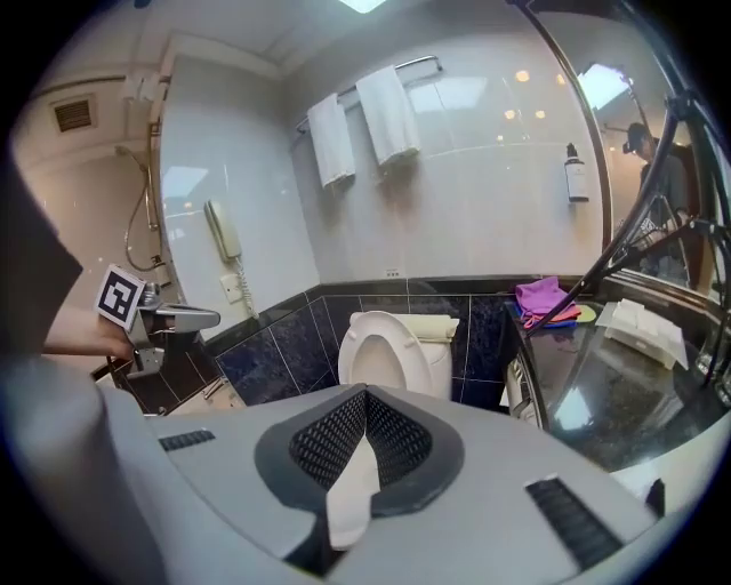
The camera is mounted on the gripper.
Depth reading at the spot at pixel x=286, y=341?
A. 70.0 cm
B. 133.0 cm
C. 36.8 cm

A.

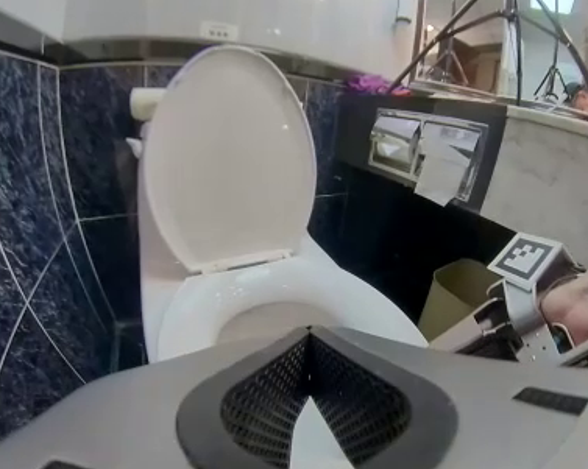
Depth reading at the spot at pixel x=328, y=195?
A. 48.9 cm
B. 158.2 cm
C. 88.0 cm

C.

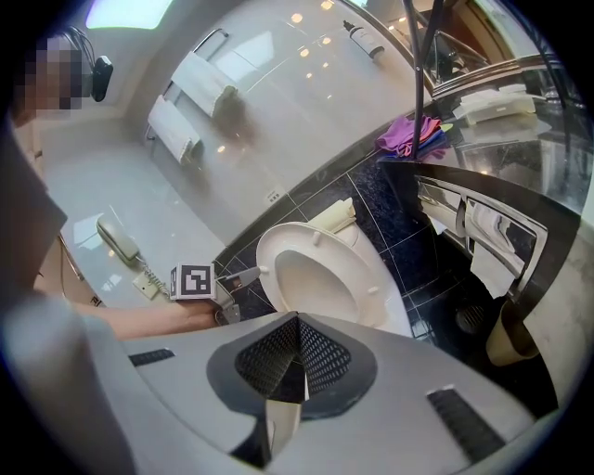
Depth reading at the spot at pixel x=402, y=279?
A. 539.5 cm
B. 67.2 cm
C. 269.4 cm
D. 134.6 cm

B.

